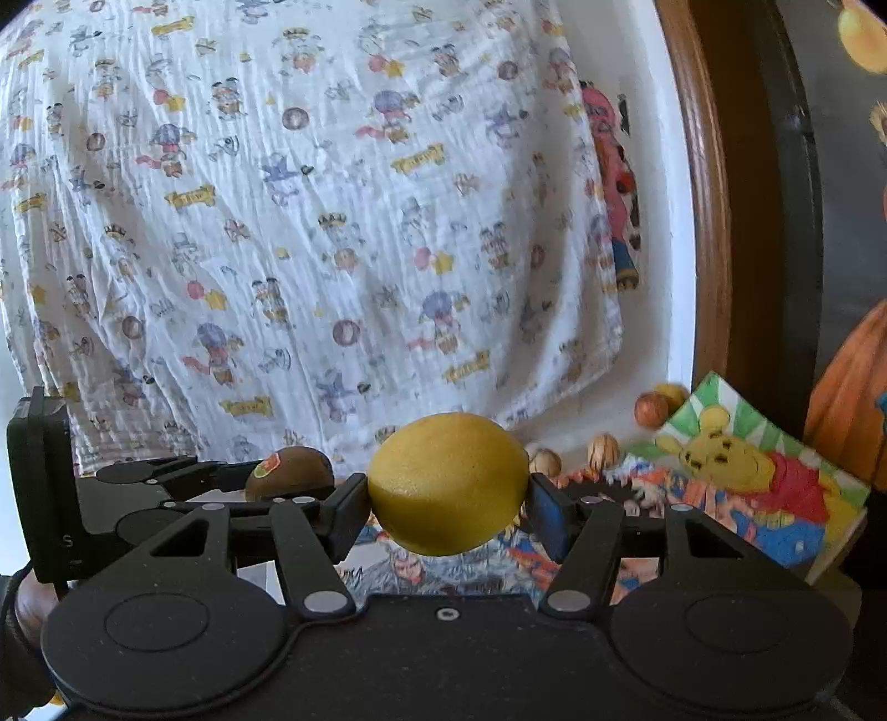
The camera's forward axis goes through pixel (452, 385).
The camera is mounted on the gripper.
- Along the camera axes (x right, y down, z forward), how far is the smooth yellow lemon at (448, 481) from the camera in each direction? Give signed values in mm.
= (0, 29, 119)
